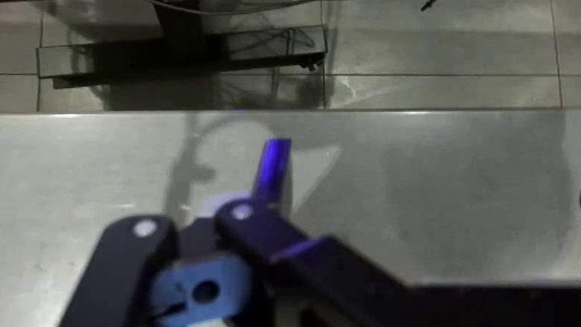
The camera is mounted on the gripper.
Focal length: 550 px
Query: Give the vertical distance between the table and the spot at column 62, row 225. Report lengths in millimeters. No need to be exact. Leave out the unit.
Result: 0
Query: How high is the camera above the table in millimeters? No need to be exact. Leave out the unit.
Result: 300
